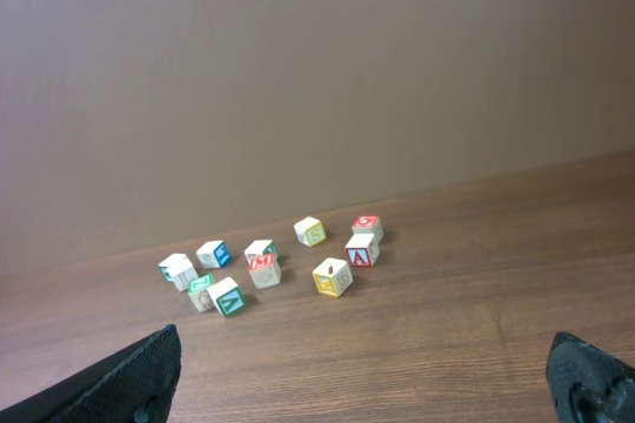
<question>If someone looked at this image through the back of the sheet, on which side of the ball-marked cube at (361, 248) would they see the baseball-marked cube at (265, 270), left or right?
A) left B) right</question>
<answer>B) right</answer>
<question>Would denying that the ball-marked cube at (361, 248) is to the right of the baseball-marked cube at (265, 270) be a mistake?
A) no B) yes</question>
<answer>B) yes</answer>
